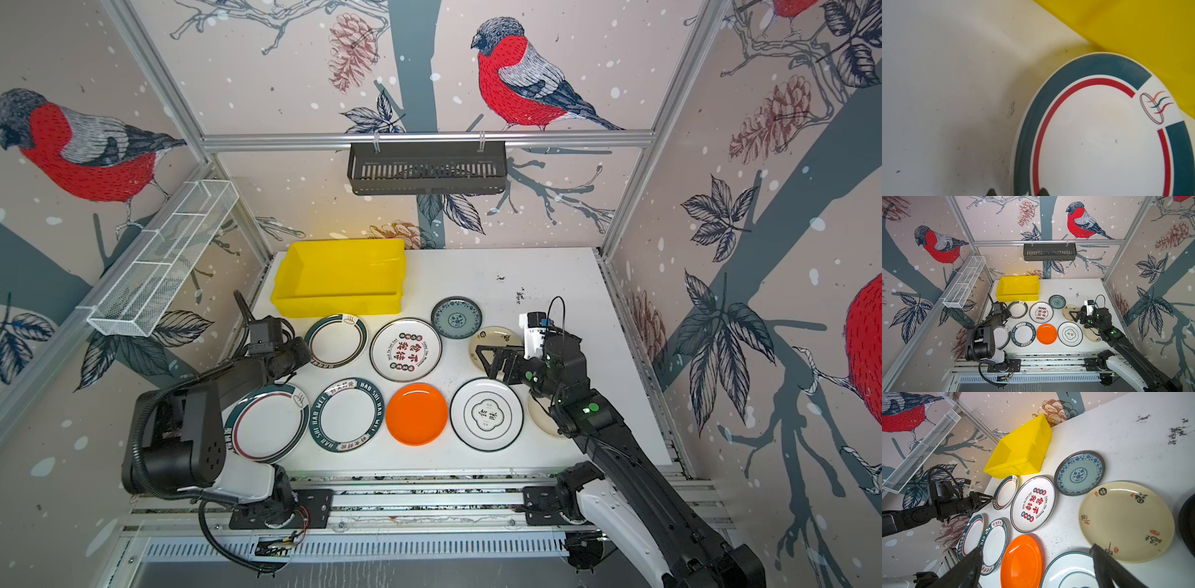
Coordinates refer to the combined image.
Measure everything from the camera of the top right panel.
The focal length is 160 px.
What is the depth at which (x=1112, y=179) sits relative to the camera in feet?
0.489

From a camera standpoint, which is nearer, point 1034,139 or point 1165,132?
point 1034,139

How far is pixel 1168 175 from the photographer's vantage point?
167mm

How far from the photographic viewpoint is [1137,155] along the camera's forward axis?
6.40 inches

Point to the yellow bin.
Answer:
[1148,12]

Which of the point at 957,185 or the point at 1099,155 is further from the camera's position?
the point at 1099,155

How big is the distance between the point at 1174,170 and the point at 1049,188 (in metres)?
0.125

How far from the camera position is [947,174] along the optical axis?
9.9 cm

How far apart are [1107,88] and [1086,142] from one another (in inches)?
1.86

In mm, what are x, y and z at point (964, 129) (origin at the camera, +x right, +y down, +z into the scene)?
(-52, 21, 108)

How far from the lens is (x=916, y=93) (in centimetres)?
9.8

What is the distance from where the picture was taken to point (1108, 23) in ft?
0.456

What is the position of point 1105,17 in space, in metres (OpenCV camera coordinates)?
(0.050, -0.058, 0.135)

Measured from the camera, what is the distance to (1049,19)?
5.84 inches

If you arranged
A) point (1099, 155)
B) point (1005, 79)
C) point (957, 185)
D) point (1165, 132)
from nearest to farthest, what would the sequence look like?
point (957, 185) → point (1005, 79) → point (1099, 155) → point (1165, 132)

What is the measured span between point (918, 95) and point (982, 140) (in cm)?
5.1

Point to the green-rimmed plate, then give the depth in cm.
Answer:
(1101, 162), 14.6 cm

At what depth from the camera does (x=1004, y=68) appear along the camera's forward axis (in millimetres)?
126

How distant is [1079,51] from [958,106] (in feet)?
0.378
